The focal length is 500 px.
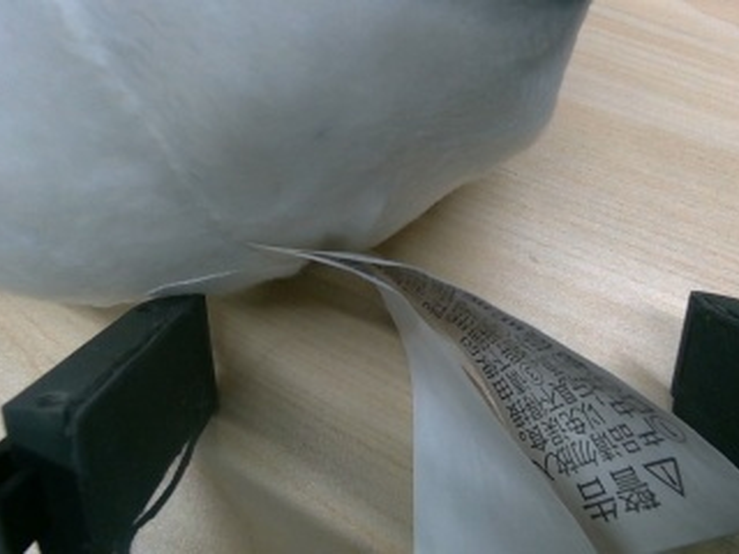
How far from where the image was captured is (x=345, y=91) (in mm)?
57

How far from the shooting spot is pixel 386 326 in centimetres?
10.6

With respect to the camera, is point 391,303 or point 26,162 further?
point 391,303

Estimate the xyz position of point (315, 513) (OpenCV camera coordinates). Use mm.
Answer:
(-10, 42, 90)

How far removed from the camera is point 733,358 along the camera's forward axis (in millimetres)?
69

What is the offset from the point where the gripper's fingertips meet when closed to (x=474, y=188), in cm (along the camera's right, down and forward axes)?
(1.1, -2.8, 0.9)

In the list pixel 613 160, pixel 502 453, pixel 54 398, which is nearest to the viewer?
pixel 54 398

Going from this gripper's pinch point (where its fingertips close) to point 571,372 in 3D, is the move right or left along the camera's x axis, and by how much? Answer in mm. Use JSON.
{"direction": "right", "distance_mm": 17}

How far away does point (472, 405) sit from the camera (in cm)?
8.0

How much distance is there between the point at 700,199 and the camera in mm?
116

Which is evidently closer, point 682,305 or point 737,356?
point 737,356

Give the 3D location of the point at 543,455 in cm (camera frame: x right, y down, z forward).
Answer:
(2.7, 2.7, 7.5)

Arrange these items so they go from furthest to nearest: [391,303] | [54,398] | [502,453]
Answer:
[391,303] > [502,453] > [54,398]

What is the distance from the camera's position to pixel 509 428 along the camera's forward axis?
0.256 feet

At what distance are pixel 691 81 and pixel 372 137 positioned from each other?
0.395 ft

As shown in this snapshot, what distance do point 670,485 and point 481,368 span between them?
32 mm

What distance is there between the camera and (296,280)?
112 millimetres

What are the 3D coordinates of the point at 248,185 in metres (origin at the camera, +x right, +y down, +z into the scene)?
(-0.015, -0.011, 0.063)

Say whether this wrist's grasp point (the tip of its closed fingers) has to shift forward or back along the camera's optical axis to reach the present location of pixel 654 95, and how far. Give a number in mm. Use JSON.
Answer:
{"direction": "forward", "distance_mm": 21}

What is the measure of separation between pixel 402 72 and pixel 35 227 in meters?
0.05

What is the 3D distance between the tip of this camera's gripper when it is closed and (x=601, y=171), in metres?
0.06

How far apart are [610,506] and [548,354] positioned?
0.02 meters

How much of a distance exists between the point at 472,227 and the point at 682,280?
4.7cm

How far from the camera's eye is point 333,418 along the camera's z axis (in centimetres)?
9.7

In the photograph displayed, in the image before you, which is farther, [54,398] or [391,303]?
[391,303]

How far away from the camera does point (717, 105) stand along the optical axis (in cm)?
13.0

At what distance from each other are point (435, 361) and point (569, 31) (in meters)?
0.05
